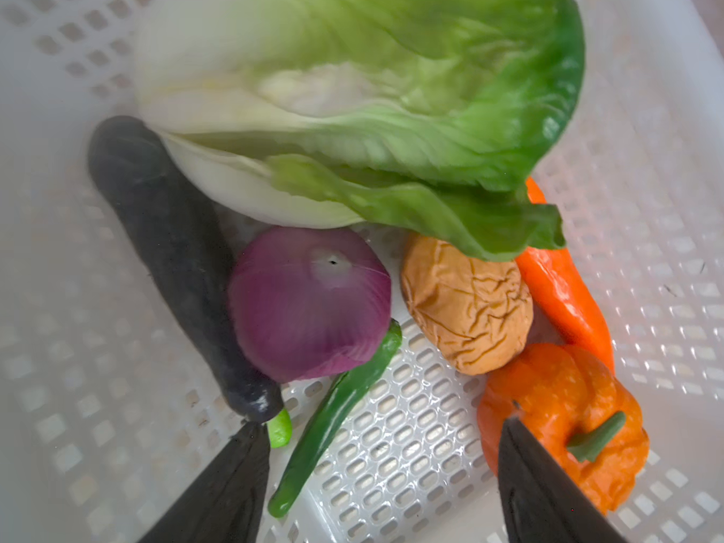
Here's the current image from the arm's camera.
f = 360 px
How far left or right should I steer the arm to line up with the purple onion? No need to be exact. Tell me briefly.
3 cm left.

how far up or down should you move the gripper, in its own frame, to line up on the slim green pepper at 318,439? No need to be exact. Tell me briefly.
Go 9 cm down.

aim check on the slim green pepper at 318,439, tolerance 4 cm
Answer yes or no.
No

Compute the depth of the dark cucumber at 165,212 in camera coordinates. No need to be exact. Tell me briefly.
I'd say 17 cm.

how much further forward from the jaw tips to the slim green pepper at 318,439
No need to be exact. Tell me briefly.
The slim green pepper at 318,439 is 6 cm ahead.

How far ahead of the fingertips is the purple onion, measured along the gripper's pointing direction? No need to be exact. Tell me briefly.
Around 7 cm forward.

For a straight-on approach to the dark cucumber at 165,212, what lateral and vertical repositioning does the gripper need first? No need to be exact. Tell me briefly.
The offset is 10 cm left and 2 cm up.

